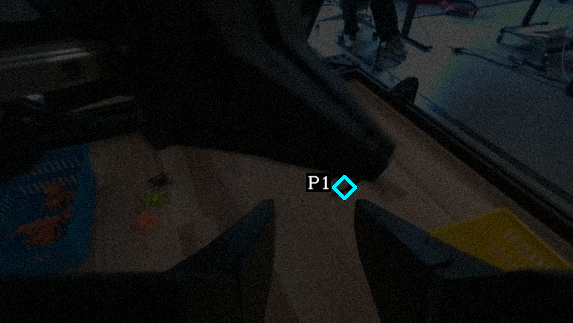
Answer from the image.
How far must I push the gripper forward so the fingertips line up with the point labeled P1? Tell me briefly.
10.1 inches.

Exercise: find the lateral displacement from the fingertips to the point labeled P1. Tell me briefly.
2.3 inches to the right or so.

